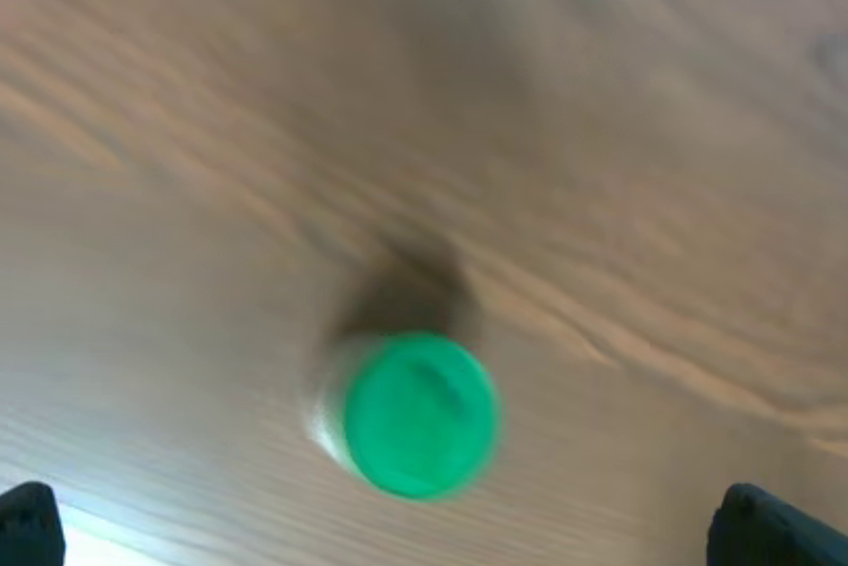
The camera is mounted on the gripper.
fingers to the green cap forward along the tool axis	0.161 metres
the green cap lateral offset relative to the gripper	right 0.014 metres
